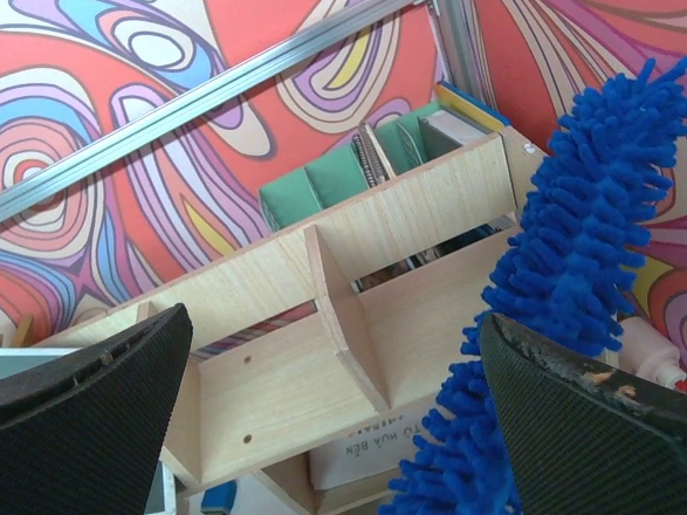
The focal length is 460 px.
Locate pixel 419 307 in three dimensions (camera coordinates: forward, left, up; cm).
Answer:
(44.9, -7.4, -4.8)

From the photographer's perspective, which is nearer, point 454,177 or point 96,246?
point 454,177

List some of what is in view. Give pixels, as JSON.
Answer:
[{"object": "fluff", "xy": [586, 237]}]

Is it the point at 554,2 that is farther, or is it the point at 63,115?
the point at 63,115

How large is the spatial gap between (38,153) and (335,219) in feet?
1.585

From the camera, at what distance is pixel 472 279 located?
0.449 m

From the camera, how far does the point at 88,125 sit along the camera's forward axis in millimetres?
636

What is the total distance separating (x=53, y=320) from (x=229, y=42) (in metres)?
0.549

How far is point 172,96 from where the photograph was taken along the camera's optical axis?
64.2 centimetres

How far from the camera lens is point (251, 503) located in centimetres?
64.4

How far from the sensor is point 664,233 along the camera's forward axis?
448 millimetres

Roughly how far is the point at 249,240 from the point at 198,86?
0.278 metres

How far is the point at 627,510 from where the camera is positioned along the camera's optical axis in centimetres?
7.3

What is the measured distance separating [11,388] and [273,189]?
0.671 m

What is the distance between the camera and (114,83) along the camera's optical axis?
61.7cm

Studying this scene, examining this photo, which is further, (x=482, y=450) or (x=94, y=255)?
(x=94, y=255)

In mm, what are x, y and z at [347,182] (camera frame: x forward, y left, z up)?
(757, -6, 123)

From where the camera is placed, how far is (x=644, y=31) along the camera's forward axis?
357 millimetres
